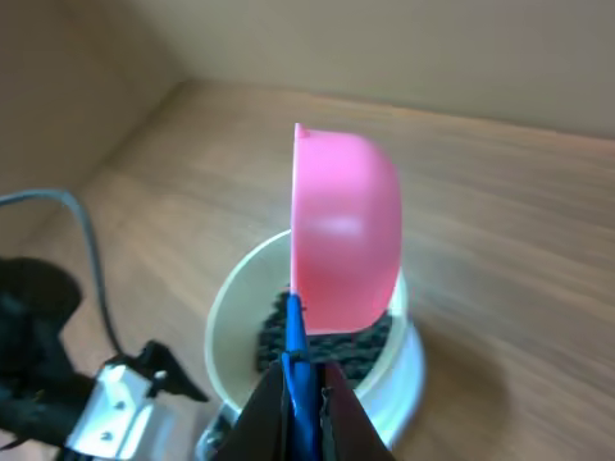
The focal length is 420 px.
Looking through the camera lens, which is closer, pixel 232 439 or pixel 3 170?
pixel 232 439

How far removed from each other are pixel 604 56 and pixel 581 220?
14.1 centimetres

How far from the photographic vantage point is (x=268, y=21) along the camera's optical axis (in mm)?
604

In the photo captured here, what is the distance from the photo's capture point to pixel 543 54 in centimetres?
38.3

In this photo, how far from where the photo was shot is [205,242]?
1.933ft

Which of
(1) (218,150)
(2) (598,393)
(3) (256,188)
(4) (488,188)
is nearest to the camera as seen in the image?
(2) (598,393)

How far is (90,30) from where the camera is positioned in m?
0.796

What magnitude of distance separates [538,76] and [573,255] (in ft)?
0.588

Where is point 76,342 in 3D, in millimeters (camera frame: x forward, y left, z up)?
(593, 333, -161)

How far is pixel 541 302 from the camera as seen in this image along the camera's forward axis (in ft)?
1.135

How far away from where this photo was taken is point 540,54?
0.386 meters

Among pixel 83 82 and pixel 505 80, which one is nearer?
pixel 505 80

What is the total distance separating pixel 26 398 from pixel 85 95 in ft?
2.329

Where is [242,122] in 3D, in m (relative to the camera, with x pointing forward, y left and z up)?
(0.733, 0.114, 0.191)

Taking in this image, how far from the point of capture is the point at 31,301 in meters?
0.271

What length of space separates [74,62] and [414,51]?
668mm

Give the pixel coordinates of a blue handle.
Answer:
(299, 352)

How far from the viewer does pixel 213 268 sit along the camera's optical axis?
21.68 inches
